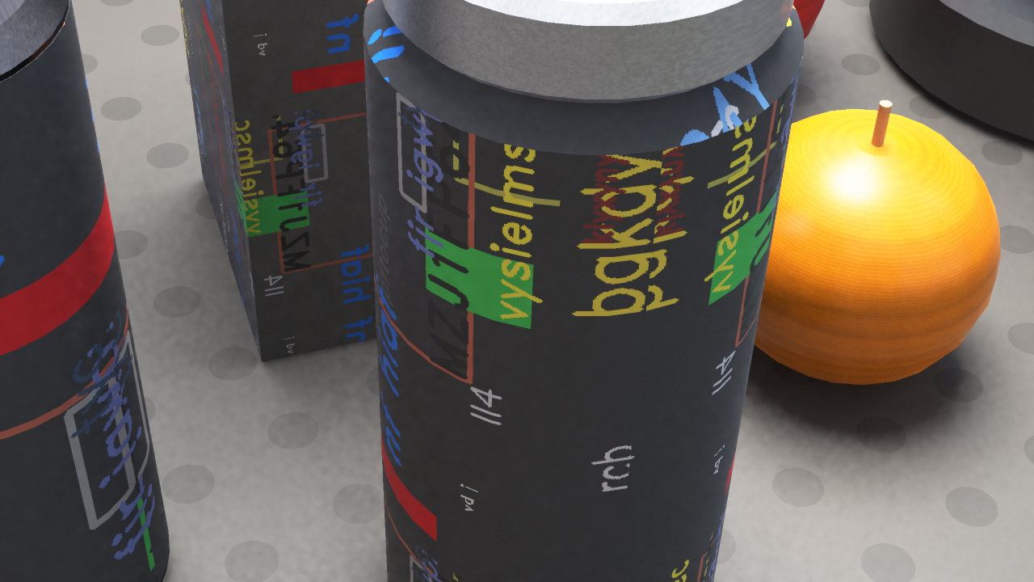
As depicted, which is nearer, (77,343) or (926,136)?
(77,343)

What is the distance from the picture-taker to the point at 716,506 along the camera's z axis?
0.280m

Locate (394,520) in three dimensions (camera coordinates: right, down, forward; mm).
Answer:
(-22, 41, 288)

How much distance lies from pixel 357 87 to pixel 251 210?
0.035m

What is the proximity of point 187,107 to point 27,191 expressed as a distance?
20.6 centimetres

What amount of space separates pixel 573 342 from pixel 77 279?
0.263ft

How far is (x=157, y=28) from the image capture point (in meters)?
0.467

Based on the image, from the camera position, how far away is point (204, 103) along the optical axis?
1.219ft

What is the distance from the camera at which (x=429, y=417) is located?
25.6cm

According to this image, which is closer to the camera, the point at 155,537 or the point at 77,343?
the point at 77,343

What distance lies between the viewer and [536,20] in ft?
0.659

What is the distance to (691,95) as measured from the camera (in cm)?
21.3

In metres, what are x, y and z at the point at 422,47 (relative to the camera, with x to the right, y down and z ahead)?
(-0.013, -0.032, 0.215)

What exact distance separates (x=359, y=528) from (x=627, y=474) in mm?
94

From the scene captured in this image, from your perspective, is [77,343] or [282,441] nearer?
[77,343]

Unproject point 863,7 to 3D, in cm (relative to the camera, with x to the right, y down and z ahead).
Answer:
(10.4, -8.5, 48.5)

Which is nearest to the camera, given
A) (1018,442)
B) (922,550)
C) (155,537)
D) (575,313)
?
(575,313)

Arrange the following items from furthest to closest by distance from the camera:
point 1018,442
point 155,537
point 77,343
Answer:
point 1018,442
point 155,537
point 77,343

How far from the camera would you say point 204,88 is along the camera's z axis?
0.365 metres

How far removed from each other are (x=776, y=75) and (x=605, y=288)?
3.7cm

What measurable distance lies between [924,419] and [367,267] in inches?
5.02

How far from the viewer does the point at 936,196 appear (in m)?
0.332

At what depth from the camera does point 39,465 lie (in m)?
0.267
